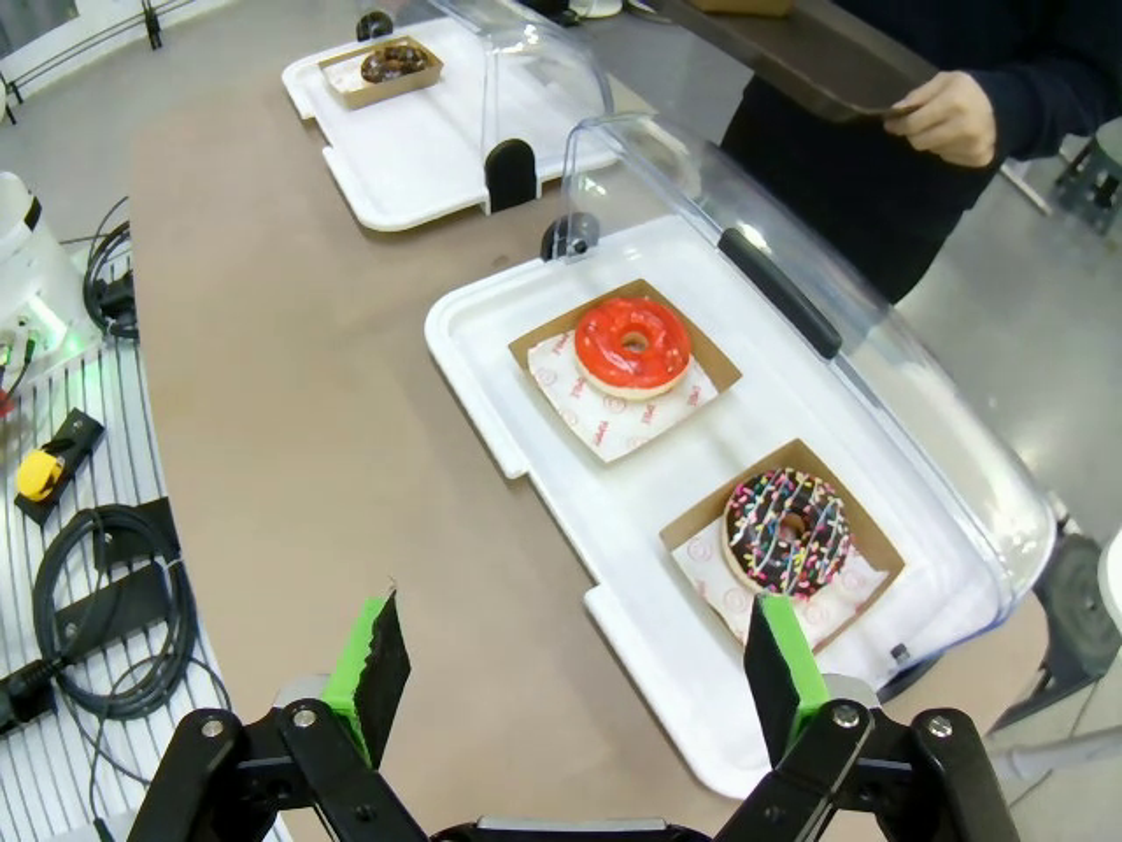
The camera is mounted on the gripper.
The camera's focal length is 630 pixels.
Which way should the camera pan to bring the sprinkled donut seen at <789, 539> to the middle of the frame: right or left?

right

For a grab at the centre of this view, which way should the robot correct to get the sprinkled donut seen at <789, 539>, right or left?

right

